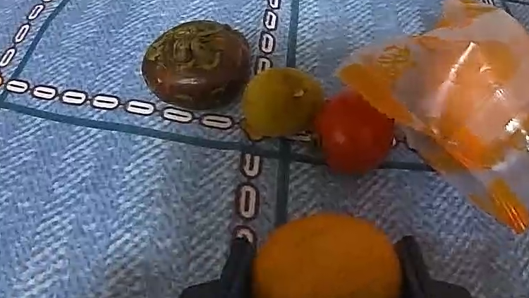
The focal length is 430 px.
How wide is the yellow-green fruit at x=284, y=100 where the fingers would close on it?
Approx. 2.8 centimetres.
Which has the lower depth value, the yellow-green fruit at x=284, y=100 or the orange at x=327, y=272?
The orange.
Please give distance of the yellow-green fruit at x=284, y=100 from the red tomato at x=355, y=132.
Approx. 2.7 centimetres.
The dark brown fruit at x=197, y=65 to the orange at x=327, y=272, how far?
Approx. 9.3 centimetres.
